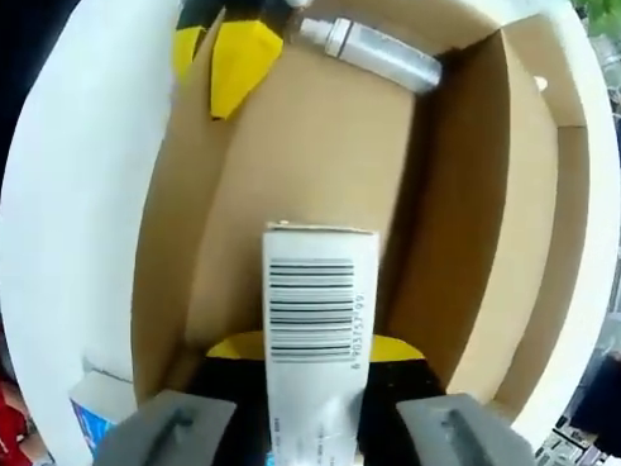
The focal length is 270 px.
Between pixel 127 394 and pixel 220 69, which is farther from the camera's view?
pixel 127 394

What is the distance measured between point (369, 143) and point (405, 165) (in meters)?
0.032

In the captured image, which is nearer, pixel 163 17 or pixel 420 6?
pixel 420 6

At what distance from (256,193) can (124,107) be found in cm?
13.0

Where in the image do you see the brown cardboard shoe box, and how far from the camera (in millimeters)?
[323,161], 179 millimeters

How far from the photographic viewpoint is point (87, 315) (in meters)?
0.156

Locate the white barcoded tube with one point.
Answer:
(316, 326)

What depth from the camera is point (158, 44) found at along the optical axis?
0.150 m

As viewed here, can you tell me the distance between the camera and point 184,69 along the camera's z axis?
0.096 m

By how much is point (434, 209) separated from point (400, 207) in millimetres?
29

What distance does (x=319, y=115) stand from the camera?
6.92 inches

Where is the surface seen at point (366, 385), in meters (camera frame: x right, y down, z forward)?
(0.016, 0.044, 0.067)

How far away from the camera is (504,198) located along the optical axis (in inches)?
4.26

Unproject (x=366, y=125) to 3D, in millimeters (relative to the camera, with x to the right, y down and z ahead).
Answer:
(41, -78, 182)

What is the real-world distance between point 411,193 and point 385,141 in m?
0.044

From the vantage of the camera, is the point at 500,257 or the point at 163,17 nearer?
the point at 500,257

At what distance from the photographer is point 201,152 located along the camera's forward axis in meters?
0.122

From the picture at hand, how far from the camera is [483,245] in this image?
11.7 cm

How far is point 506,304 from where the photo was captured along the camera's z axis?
13.0cm
